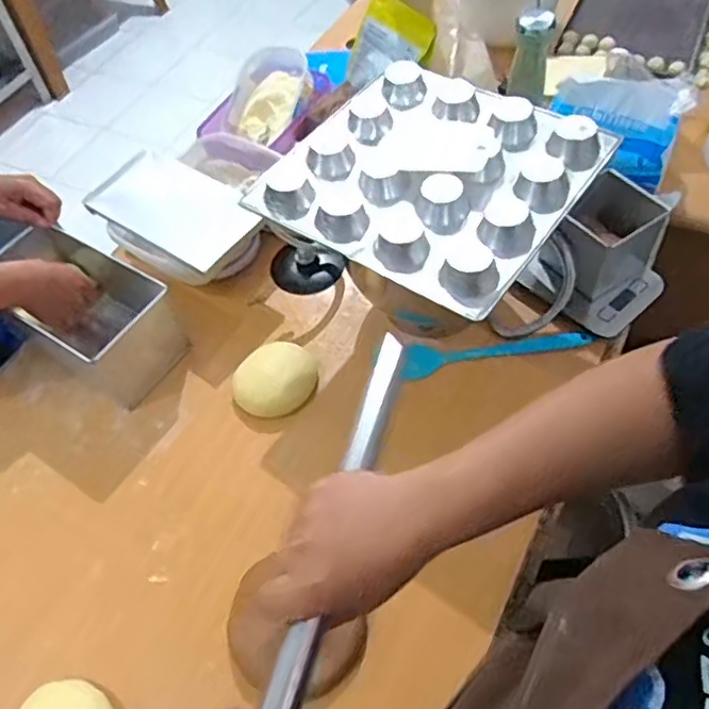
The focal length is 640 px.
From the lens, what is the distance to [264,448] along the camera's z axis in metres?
0.747

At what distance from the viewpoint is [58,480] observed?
0.751 metres

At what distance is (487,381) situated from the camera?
0.788 metres

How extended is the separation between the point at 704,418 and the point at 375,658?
0.392 meters

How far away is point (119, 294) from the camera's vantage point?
89.7 centimetres

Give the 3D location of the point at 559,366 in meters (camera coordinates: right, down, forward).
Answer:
(0.254, 0.015, 0.790)

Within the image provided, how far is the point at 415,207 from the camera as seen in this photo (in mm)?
664

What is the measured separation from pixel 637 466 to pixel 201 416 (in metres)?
0.521

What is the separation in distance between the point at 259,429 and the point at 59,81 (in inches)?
81.36

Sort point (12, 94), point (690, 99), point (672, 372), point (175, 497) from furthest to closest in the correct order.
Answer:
1. point (12, 94)
2. point (690, 99)
3. point (175, 497)
4. point (672, 372)

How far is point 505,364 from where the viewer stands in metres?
0.784

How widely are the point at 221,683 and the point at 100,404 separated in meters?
0.369

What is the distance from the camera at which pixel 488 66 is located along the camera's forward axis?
0.998 metres

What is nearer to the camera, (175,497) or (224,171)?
(175,497)

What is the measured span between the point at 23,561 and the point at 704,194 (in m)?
0.990

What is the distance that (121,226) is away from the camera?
0.837 meters

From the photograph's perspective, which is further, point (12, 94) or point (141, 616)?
point (12, 94)

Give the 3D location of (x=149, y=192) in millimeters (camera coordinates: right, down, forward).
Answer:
(-277, -219, 858)

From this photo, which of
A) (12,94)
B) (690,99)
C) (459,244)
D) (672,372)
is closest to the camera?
(672,372)

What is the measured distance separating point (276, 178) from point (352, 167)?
86 millimetres

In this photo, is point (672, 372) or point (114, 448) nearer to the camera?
point (672, 372)

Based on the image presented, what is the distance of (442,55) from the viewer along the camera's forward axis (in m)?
0.925

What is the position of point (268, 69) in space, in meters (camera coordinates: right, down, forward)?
(-0.140, -0.464, 1.034)
